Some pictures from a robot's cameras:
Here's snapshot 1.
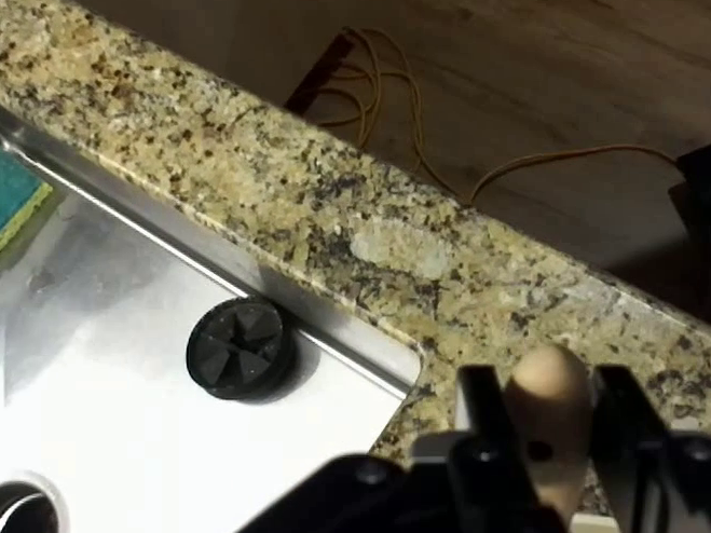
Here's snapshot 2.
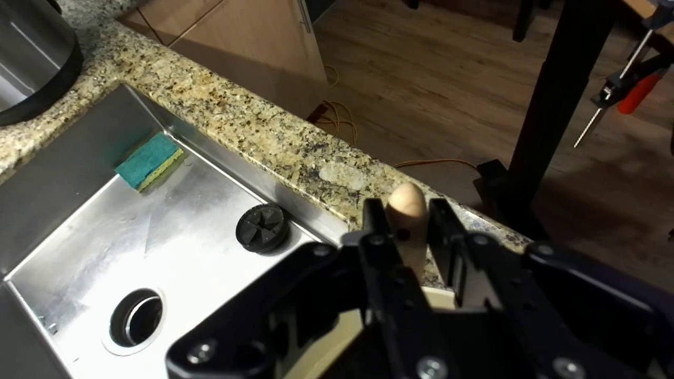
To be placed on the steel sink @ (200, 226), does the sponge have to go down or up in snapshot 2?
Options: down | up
down
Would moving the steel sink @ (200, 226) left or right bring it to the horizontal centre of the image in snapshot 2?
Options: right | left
right
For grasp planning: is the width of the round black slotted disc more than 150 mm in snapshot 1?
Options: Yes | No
No
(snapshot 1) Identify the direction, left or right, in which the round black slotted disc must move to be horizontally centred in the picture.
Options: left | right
right
